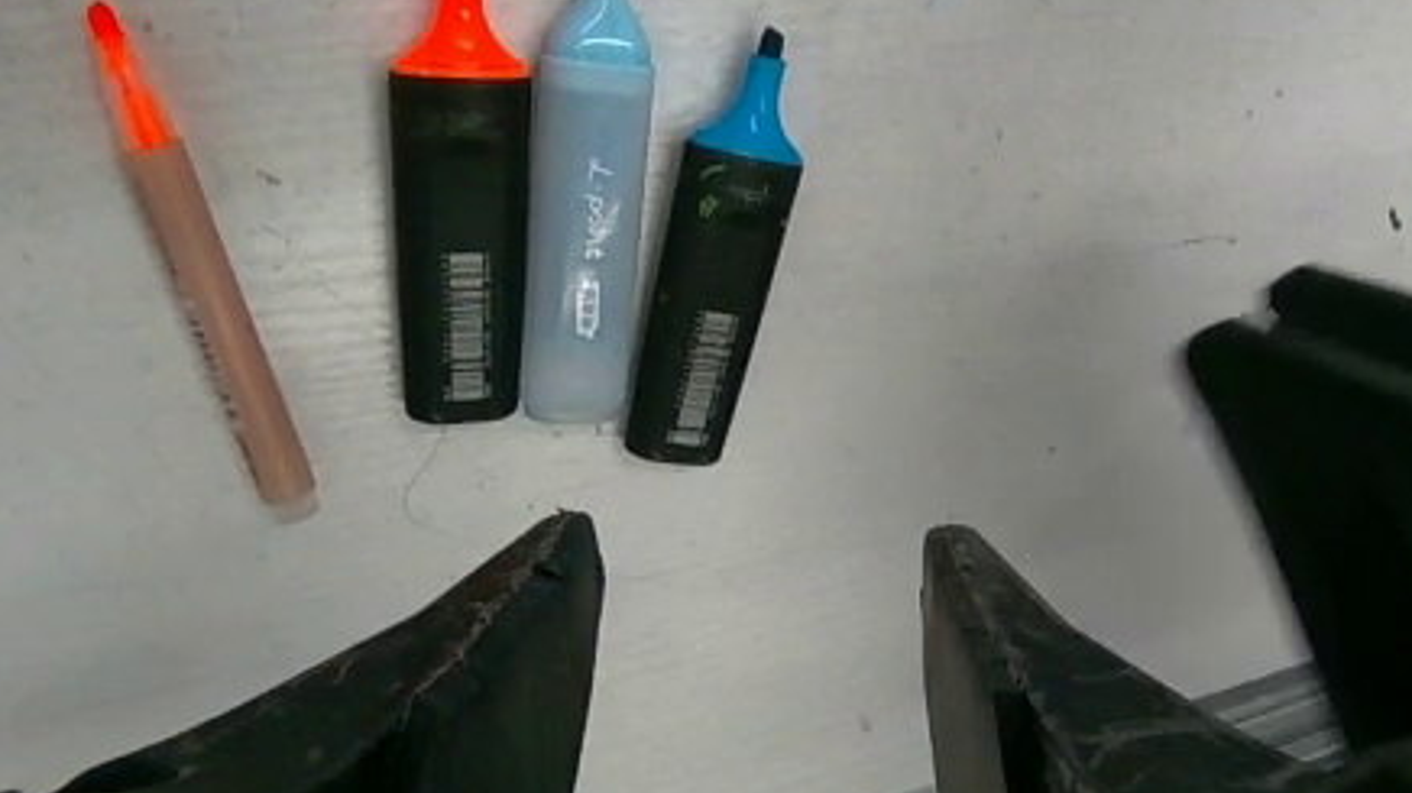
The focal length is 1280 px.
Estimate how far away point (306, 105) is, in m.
0.25
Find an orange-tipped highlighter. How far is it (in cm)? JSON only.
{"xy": [458, 218], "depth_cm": 25.3}
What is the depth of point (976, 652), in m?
0.10
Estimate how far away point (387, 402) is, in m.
0.28
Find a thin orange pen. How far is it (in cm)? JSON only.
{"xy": [205, 283], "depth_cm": 24.3}
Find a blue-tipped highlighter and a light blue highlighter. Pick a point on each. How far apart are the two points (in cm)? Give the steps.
Blue-tipped highlighter: pixel (710, 267), depth ≈ 27.9 cm
Light blue highlighter: pixel (587, 202), depth ≈ 26.3 cm
Difference across the image ≈ 2.7 cm
Depth difference = 27.9 - 26.3 = 1.6 cm
Straight-line distance = √(difference across the image² + depth difference²) = √(2.7² + 1.6²) = 3.1 cm
